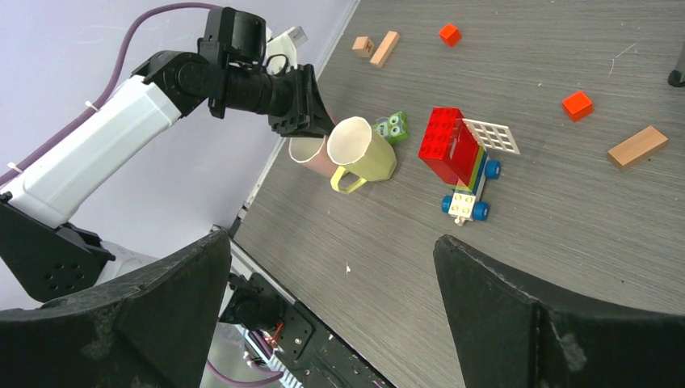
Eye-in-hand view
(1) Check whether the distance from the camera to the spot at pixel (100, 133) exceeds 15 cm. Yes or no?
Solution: Yes.
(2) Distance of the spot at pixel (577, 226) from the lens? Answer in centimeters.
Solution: 43.4 cm.
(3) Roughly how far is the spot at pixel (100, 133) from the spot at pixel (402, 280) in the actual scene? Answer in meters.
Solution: 0.440 m.
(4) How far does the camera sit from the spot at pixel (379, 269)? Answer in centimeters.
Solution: 57.6 cm.
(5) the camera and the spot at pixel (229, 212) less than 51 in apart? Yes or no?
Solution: Yes.
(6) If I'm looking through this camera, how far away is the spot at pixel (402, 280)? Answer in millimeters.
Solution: 546 mm.
